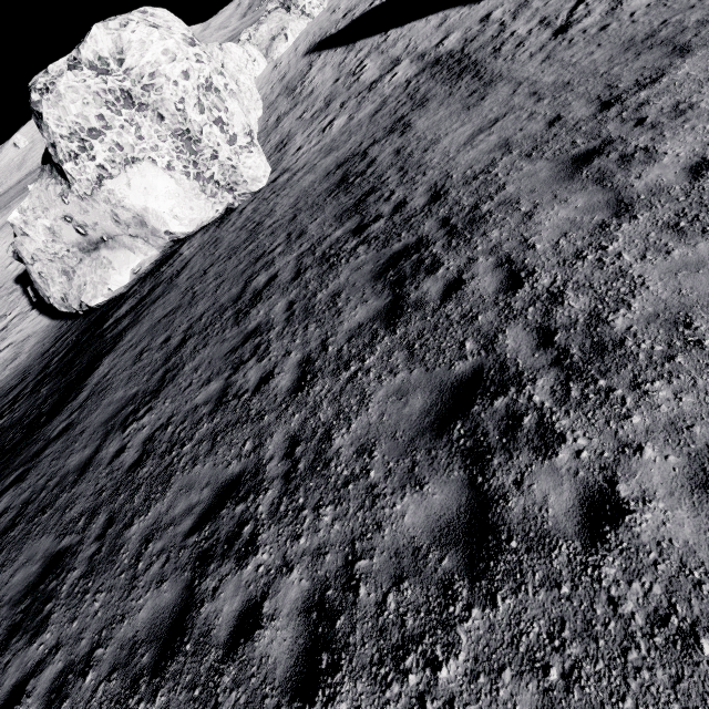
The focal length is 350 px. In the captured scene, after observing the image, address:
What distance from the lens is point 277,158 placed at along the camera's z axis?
18781 millimetres

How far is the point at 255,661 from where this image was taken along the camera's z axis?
3916 mm

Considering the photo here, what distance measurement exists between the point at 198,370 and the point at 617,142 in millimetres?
10354

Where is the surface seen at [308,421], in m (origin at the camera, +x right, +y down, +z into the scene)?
(-0.77, 1.12, 5.95)

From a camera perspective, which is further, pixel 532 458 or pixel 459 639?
pixel 532 458

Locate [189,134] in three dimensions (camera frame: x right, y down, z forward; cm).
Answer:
(-656, -877, 1414)

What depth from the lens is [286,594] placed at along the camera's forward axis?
13.9ft

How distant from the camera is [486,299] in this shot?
5840 millimetres

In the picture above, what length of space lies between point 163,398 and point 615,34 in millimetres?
16083

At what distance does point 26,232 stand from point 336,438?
1900 cm

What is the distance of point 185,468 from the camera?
21.9 feet

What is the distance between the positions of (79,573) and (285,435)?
14.4 feet

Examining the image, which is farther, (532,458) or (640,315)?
(640,315)

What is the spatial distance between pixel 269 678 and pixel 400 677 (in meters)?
1.48

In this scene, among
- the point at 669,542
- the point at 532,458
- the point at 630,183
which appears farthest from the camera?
the point at 630,183

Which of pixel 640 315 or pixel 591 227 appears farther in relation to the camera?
pixel 591 227

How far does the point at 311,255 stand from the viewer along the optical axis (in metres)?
10.1

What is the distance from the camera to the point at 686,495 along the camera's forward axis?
10.4 ft

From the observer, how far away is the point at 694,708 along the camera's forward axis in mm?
2449

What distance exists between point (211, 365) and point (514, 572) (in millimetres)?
7650

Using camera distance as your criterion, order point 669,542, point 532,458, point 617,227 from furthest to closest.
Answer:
1. point 617,227
2. point 532,458
3. point 669,542

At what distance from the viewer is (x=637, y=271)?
488 centimetres

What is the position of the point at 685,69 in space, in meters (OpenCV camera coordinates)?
(7.07, -6.09, 7.57)
